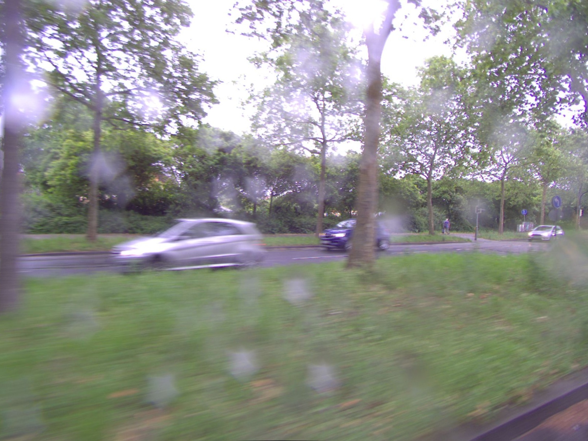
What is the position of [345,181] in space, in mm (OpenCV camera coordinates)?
(4776, -3504, 33834)

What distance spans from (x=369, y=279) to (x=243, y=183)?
19027mm

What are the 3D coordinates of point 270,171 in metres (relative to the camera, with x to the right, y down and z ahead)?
(-1.76, -3.56, 27.13)

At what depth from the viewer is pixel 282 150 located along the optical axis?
2767 cm

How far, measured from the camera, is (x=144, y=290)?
5728mm

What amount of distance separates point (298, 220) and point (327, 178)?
16.1 ft

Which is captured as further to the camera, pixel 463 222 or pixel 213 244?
pixel 463 222

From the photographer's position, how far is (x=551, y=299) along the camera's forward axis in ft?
19.3

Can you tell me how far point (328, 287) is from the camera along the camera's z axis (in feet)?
19.6

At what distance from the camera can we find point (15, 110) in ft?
12.7

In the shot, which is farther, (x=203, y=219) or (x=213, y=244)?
(x=203, y=219)

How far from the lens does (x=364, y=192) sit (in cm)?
696

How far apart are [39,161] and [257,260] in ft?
76.3

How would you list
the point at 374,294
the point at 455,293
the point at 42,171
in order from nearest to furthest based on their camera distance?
the point at 455,293
the point at 374,294
the point at 42,171

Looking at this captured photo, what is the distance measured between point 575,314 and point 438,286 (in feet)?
5.76

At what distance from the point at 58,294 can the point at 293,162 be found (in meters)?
23.7

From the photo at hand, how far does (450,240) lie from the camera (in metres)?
28.6

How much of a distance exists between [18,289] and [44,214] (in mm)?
20250

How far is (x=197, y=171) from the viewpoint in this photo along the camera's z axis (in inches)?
938

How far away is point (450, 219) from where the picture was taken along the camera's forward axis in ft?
139

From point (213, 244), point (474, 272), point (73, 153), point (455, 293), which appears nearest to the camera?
point (455, 293)

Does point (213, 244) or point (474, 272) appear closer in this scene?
point (474, 272)

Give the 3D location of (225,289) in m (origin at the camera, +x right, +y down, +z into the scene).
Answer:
(-1.32, 1.26, 6.85)
